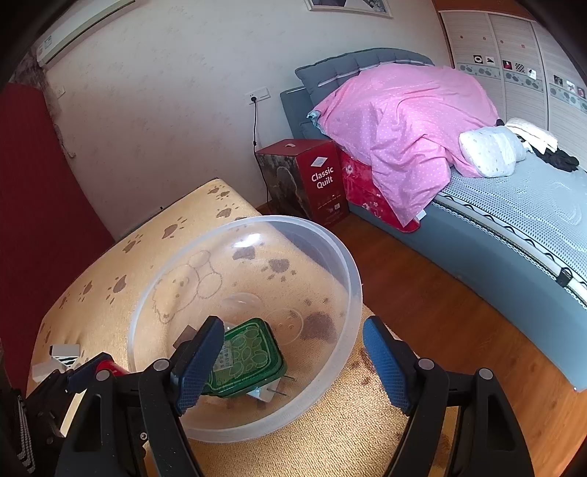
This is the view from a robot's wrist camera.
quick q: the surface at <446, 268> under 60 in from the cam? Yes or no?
yes
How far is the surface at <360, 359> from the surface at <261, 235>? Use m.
0.186 m
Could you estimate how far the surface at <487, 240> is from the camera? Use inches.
24.9 in
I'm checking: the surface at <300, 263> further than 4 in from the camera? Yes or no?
yes
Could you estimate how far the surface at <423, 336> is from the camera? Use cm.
75.8 cm
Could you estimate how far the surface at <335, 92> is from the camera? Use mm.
1191 mm
